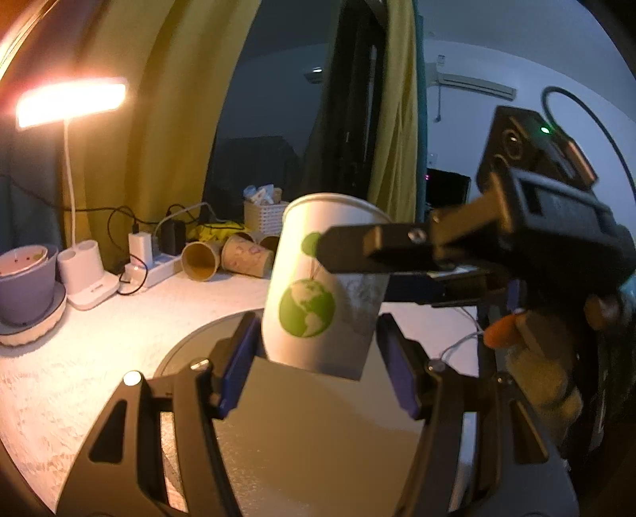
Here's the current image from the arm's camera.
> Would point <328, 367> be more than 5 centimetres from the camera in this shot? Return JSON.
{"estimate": true}
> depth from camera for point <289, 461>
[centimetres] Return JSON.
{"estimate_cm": 13.8}
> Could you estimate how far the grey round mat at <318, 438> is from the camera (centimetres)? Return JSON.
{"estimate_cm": 16.3}
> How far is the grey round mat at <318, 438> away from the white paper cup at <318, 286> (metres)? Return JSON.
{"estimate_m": 0.152}
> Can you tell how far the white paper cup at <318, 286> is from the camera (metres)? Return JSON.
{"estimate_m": 0.100}
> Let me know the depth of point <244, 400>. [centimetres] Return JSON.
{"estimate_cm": 19.1}
